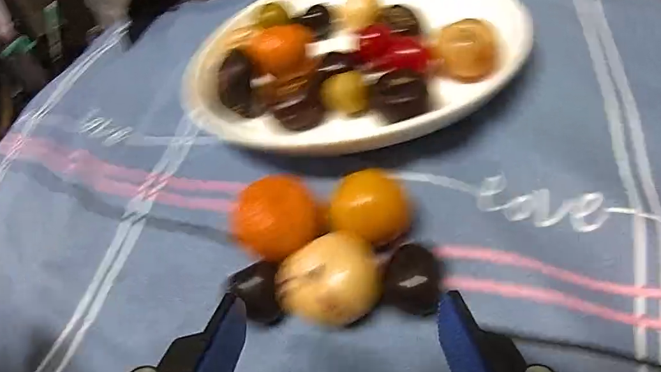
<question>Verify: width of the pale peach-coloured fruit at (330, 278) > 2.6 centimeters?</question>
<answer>Yes.</answer>
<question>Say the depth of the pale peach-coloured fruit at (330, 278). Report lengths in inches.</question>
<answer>Depth: 6.2 inches.</answer>
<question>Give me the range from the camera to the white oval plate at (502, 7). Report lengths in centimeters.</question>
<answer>Roughly 25.2 centimeters from the viewpoint.</answer>
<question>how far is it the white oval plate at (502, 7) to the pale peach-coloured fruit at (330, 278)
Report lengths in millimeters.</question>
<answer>roughly 236 millimeters</answer>
